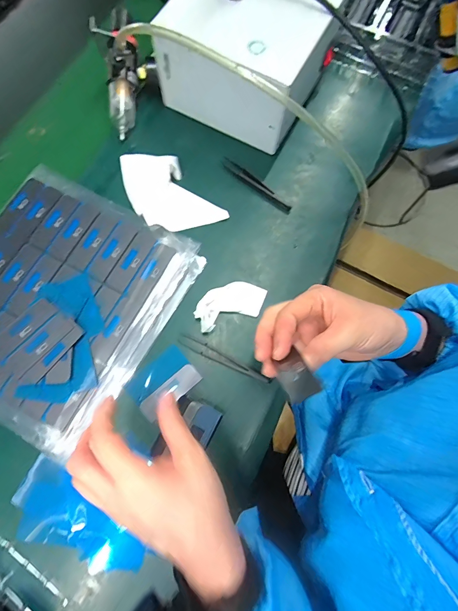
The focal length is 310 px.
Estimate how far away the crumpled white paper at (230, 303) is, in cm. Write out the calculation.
Opposite edges: (194, 316), (267, 292)
Actual size parallel to the image plane ≈ 8.9 cm
Apparent size = sqrt((267 - 194)^2 + (316 - 292)^2) = 77 px
Depth = focal length * actual size / apparent size = 310 * 8.9 / 77 = 35.8 cm
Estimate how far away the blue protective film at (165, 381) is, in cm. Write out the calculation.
Opposite edges: (136, 405), (188, 360)
Actual size parallel to the image plane ≈ 7.5 cm
Apparent size = sqrt((188 - 136)^2 + (405 - 360)^2) = 69 px
Depth = focal length * actual size / apparent size = 310 * 7.5 / 69 = 33.7 cm
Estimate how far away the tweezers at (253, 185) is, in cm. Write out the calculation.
Opposite edges: (223, 160), (291, 210)
Actual size parallel to the image plane ≈ 10.8 cm
Apparent size = sqrt((291 - 223)^2 + (210 - 160)^2) = 84 px
Depth = focal length * actual size / apparent size = 310 * 10.8 / 84 = 39.9 cm
